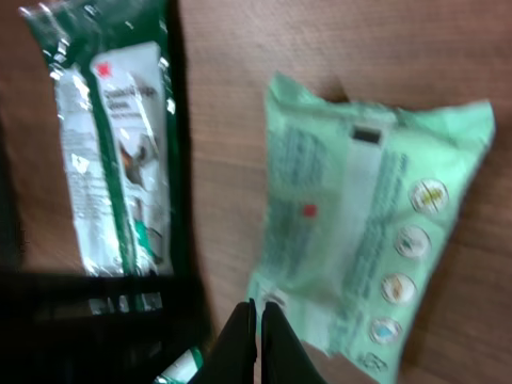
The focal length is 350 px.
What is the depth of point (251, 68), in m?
0.173
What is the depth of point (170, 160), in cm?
20.8
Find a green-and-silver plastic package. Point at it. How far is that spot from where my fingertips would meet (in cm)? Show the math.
Where the fingertips would meet: pixel (257, 318), depth ≈ 9.5 cm
Green-and-silver plastic package: pixel (373, 164), depth ≈ 12.2 cm
Forward = object depth - fingertip depth = 12.2 - 9.5 = 2.7 cm
Right of the fingertips ≈ 4.1 cm
Down from the fingertips ≈ -4.4 cm
Straight-line distance = sqrt(forward^2 + right^2 + down^2) = sqrt(2.7^2 + 4.1^2 + (-4.4)^2) = 6.6 cm
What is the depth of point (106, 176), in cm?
25.3
